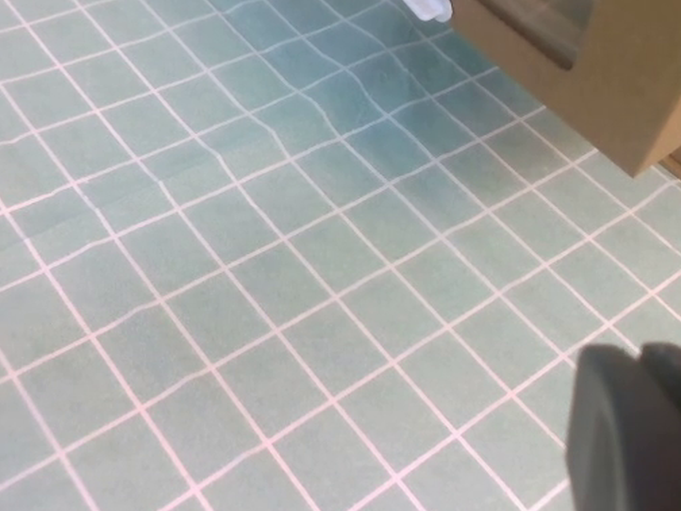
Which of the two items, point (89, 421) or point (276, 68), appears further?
point (276, 68)

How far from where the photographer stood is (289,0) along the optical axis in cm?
60.3

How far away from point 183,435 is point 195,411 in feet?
0.044

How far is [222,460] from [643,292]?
25.9 centimetres

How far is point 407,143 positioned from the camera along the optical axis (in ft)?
1.721

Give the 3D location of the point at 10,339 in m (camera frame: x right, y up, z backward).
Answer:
(-0.161, -0.041, -0.398)

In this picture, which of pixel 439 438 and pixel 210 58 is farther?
pixel 210 58

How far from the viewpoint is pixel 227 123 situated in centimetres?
51.4

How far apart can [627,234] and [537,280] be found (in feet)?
0.248

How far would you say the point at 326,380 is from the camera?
0.409 m

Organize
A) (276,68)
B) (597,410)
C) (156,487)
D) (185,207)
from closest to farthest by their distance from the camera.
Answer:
(597,410)
(156,487)
(185,207)
(276,68)

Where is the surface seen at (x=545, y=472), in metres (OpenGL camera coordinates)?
(0.097, -0.104, -0.395)

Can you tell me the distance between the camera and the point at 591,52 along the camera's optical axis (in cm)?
33.6

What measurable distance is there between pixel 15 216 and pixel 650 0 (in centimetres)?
33.2

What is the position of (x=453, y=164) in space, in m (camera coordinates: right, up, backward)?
(0.072, 0.058, -0.519)

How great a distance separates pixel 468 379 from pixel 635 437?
356 mm

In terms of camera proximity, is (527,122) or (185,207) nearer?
(185,207)

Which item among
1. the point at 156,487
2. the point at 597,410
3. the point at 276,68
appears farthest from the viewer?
the point at 276,68

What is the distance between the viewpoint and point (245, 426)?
1.272 feet

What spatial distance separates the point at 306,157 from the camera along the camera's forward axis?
504 mm

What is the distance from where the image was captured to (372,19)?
603 mm

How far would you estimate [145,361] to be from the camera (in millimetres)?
401

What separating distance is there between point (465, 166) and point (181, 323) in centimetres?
21.1
